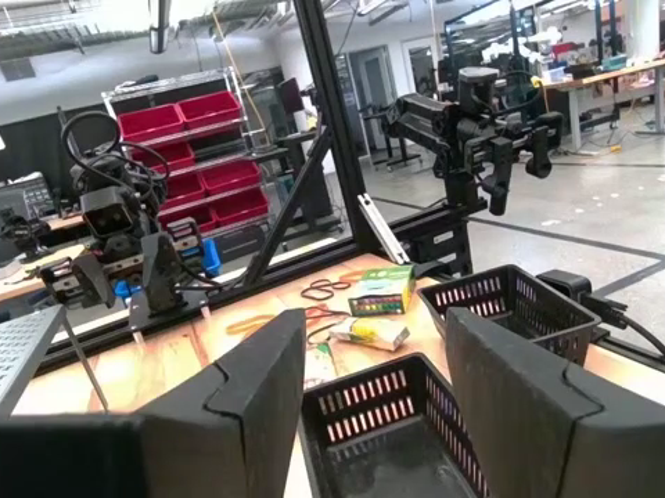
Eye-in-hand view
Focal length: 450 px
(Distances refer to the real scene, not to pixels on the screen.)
The point at (24, 56) and the point at (500, 298) sit about 16.2 feet from each other.
The point at (572, 98) and the point at (416, 224) sit about 16.4 feet from each other.
The point at (599, 75) and the point at (21, 132) sit about 18.3 feet from each other.
The point at (500, 298) appears at a camera distance of 1.6 feet.
Seen from the camera, the point at (24, 56) lies at a depth of 13.2 feet.
The camera sees the point at (21, 132) at a depth of 12.4 feet.
Comparing the point at (60, 367) with the point at (572, 98), the object at greater depth is the point at (572, 98).
